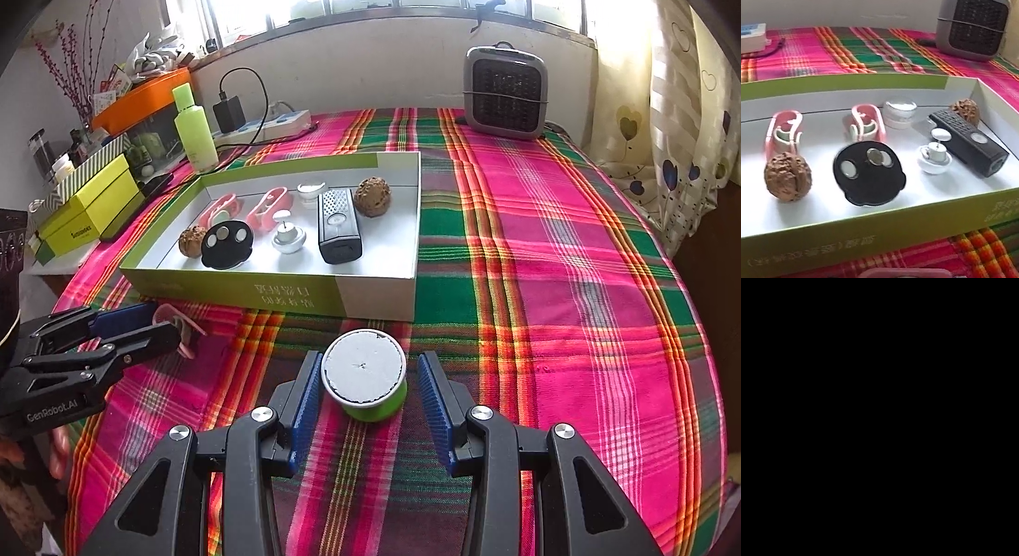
- In this photo, does the spot at (x=817, y=56) lie less than 0.83 metres from the point the shot was taken from? Return JSON.
- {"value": true}
- Depth of the green-sided box lid @ (x=878, y=242) from the viewer? Use m. Return JSON.
- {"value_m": 0.132}
- How far is the spot at (x=860, y=65) located from the green-sided box lid @ (x=878, y=242)? Use m. Return JSON.
- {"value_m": 0.260}
- Compute the norm of the vector from the spot at (x=829, y=82) to the spot at (x=985, y=111). Use m. Return JSON.
- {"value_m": 0.149}
- Need the closer of the spot at (x=860, y=65) and the spot at (x=829, y=82) to the camera. Return JSON.
- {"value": "spot at (x=829, y=82)"}
- Compute the depth of the spot at (x=937, y=31) in camera coordinates. Use m. Return JSON.
- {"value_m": 0.450}
